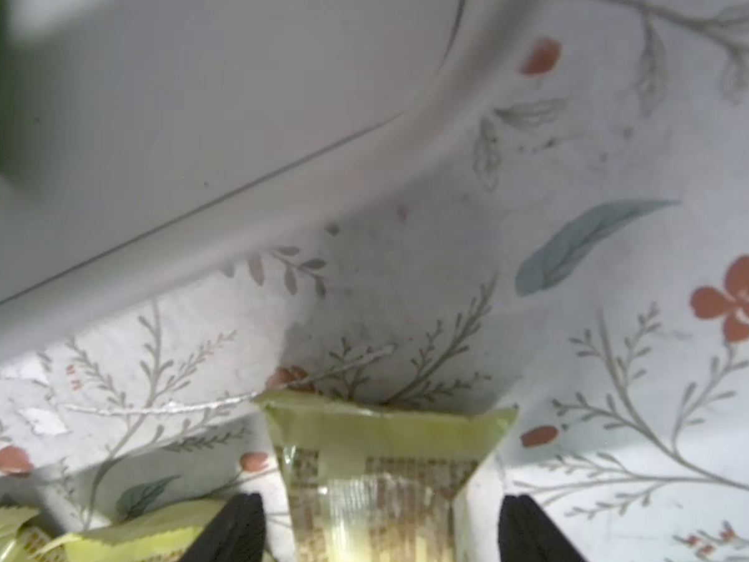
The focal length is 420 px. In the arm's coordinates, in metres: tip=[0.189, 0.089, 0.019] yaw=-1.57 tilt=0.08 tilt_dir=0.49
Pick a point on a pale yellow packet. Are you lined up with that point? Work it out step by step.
Pale yellow packet: at (382, 526)
Going straight down, the gripper lands at: (388, 516)
Gap right in the image ≈ -0.001 m
Gap up in the image ≈ -0.001 m
Image right, in the arm's axes = (cos(yaw), sin(yaw)) = (cos(-1.57), sin(-1.57)) = (0.001, -1.000)
Image up, in the arm's axes = (-sin(yaw), cos(yaw)) = (1.000, 0.001)
Move = gap right * image right + gap up * image up = -0.001 * (0.001, -1.000) + (-0.001) * (1.000, 0.001) = (-0.001, 0.001) m
New position = tip + move = (0.189, 0.089) + (-0.001, 0.001) = (0.188, 0.090) m
Length of the move = sqrt((-0.001)^2 + 0.001^2) = 0.001 m
Lined up (within 0.02 m)? 0.001 < 0.02, so yes
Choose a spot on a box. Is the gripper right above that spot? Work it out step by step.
Box: at (195, 106)
Going straight down, the gripper lands at: (388, 516)
Gap right in the image ≈ -0.034 m
Gap up in the image ≈ 0.080 m
Image right, in the arm's axes = (cos(yaw), sin(yaw)) = (cos(-1.57), sin(-1.57)) = (0.001, -1.000)
Image up, in the arm's axes = (-sin(yaw), cos(yaw)) = (1.000, 0.001)
Move = gap right * image right + gap up * image up = -0.034 * (0.001, -1.000) + 0.080 * (1.000, 0.001) = (0.080, 0.034) m
New position = tip + move = (0.189, 0.089) + (0.080, 0.034) = (0.269, 0.123) m
Length of the move = sqrt(0.080^2 + 0.034^2) = 0.087 m
Lined up (within 0.02 m)? 0.087 >= 0.02, so no
